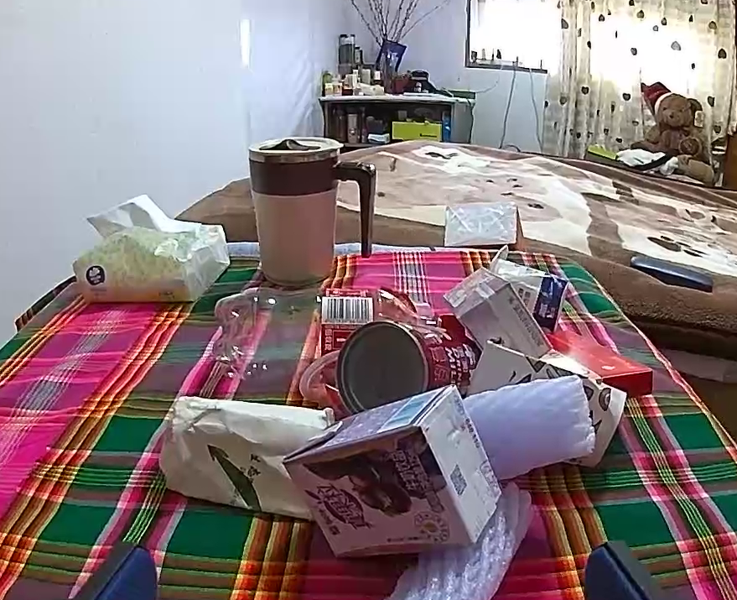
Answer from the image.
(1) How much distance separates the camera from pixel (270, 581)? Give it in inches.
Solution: Approx. 7.4 in
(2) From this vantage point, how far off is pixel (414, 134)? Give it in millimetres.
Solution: Approx. 2510 mm
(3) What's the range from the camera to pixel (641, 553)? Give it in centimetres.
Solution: Approx. 19.2 cm
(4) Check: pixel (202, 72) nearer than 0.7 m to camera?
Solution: No
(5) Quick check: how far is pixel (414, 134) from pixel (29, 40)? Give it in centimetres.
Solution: Approx. 184.6 cm
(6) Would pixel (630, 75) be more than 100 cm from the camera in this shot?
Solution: Yes
